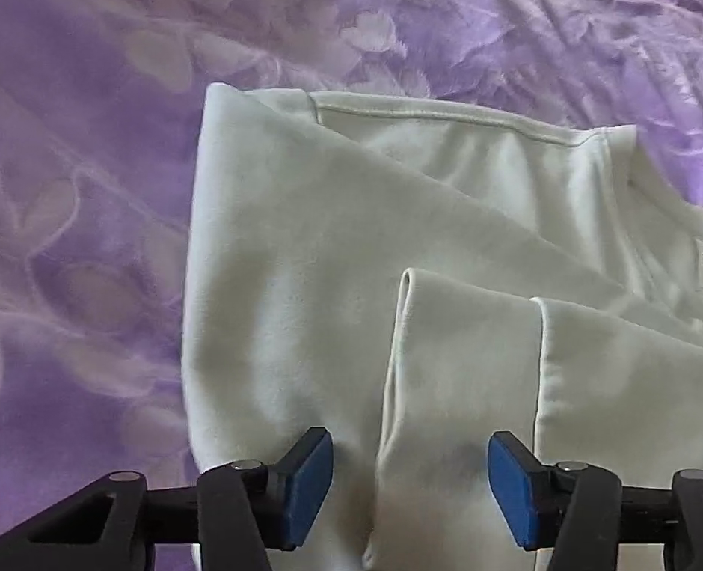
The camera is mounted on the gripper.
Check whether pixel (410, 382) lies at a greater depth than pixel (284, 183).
nope
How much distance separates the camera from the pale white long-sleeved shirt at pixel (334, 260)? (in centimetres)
18.0
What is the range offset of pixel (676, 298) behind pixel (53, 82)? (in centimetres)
7.4
